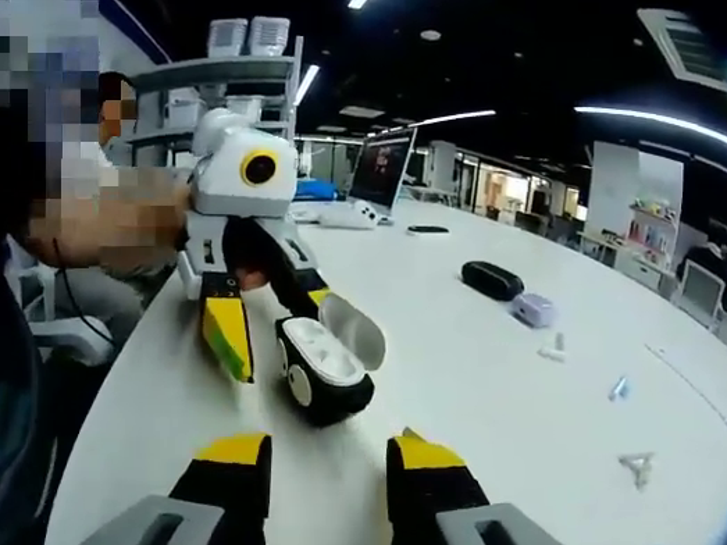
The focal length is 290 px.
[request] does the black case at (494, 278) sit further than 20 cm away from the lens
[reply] yes
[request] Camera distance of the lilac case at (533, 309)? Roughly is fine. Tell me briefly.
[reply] 27 cm, roughly.
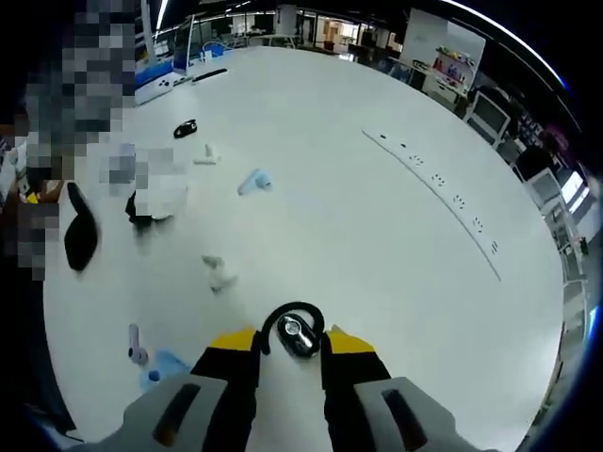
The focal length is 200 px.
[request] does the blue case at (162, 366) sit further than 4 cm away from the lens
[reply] yes
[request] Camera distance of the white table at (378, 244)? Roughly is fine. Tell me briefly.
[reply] 16 cm, roughly.
